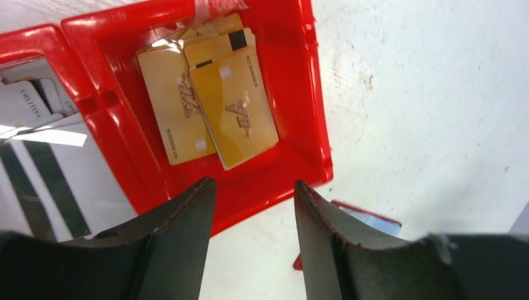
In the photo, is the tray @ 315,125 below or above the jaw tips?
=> Above
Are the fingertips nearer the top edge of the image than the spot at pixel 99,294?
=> Yes
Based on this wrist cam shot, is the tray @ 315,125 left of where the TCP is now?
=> No
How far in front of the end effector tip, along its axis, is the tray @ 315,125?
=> About 47 mm
